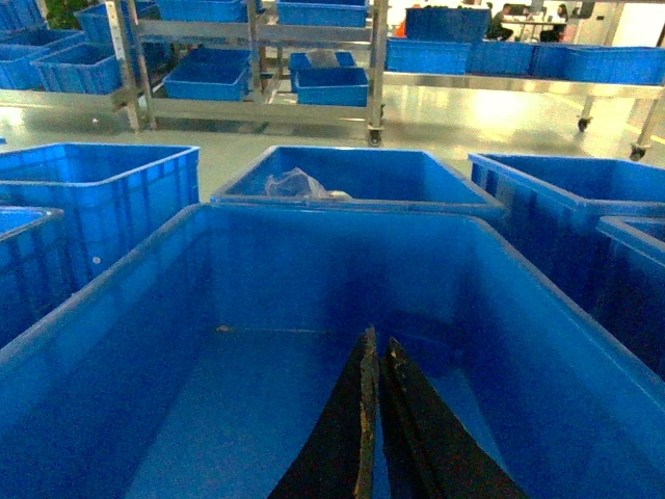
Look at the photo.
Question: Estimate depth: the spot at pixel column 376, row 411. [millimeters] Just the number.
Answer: 78

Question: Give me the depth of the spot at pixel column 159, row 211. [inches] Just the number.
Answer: 28.7

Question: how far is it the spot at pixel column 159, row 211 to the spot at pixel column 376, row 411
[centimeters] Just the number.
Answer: 73.7

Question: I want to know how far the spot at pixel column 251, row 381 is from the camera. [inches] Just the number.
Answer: 17.1

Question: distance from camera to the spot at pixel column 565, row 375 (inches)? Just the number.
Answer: 10.3

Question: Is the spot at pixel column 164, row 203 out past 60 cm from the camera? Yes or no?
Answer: Yes.

